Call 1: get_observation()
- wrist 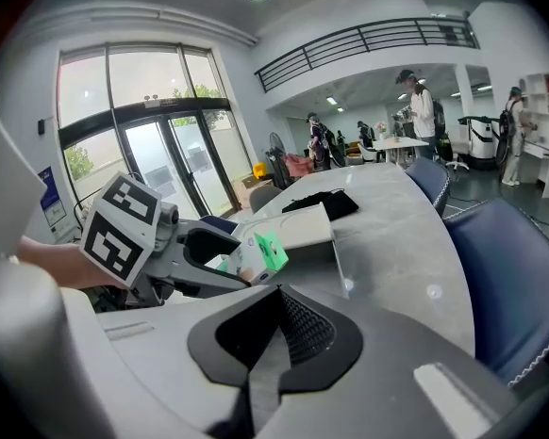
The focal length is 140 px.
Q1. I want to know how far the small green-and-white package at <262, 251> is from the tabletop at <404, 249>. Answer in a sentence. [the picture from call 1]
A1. The straight-line distance between the small green-and-white package at <262, 251> and the tabletop at <404, 249> is 0.27 m.

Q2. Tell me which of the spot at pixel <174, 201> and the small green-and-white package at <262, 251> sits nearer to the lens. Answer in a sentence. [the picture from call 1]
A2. Out of the spot at pixel <174, 201> and the small green-and-white package at <262, 251>, closest to the camera is the small green-and-white package at <262, 251>.

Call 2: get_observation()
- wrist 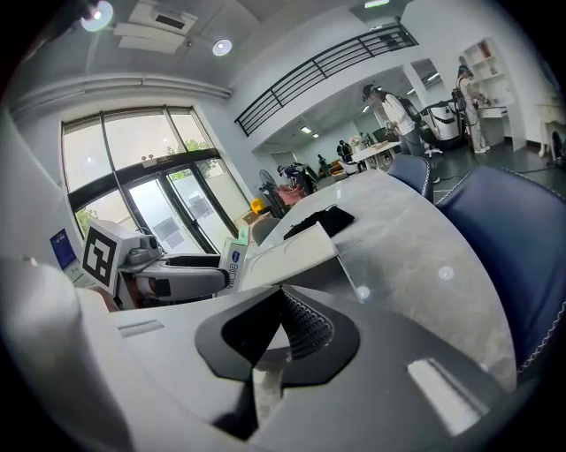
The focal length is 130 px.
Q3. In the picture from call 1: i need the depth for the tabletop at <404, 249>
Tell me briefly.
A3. The tabletop at <404, 249> sits 0.22 m from the camera.

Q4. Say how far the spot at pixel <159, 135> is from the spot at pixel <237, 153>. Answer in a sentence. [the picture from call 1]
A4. Measured in 3D, the distance from the spot at pixel <159, 135> to the spot at pixel <237, 153> is 1.75 m.

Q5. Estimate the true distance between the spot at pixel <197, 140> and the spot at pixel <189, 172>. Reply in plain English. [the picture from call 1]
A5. Straight-line distance, the spot at pixel <197, 140> to the spot at pixel <189, 172>: 0.73 m.

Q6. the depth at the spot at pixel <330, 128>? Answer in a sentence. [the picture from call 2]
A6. Seen from the camera, the spot at pixel <330, 128> lies at a depth of 4.41 m.

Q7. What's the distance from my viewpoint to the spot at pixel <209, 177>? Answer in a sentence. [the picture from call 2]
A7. Relative to the camera, the spot at pixel <209, 177> sits at a depth of 2.99 m.

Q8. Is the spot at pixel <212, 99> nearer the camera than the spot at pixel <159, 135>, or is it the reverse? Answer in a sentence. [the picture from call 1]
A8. Between the spot at pixel <212, 99> and the spot at pixel <159, 135>, the lens is nearest to the spot at pixel <159, 135>.

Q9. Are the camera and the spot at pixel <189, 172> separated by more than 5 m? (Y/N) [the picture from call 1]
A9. N.

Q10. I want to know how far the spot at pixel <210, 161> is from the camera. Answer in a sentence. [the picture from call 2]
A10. The spot at pixel <210, 161> lies at roughly 3.13 m from the camera.

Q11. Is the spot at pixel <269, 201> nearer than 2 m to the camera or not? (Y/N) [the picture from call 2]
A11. N.

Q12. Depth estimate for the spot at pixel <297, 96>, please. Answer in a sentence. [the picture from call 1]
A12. The distance from the camera to the spot at pixel <297, 96> comes out to 3.01 m.

